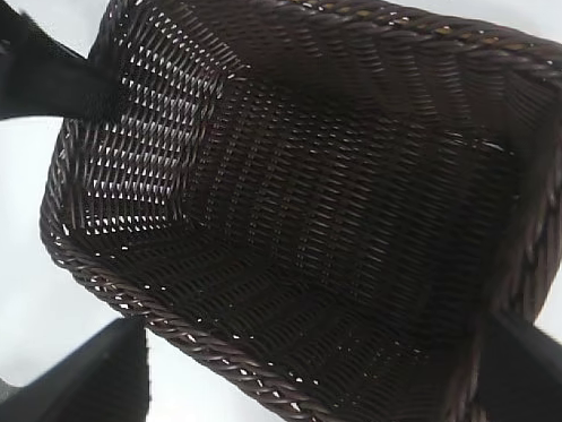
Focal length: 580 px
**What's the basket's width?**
192 millimeters

